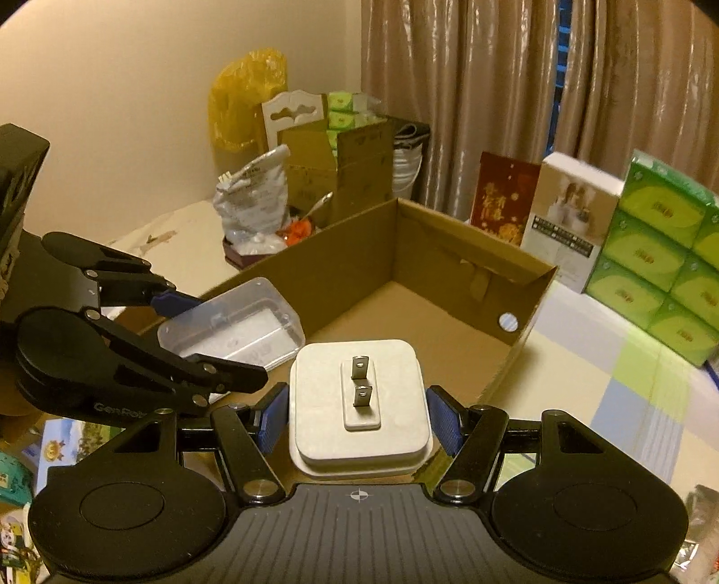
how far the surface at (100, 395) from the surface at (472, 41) About 161.5 cm, straight-line.
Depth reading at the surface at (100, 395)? That's 9.1 cm.
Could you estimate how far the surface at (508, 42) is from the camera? Somewhere near 96.3 cm.
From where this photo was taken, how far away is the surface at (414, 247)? Looks like 41.8 cm.
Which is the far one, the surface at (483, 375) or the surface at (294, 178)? Probably the surface at (294, 178).
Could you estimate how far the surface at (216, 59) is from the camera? About 107.5 cm.
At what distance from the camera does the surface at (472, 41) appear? 102.7 cm from the camera.
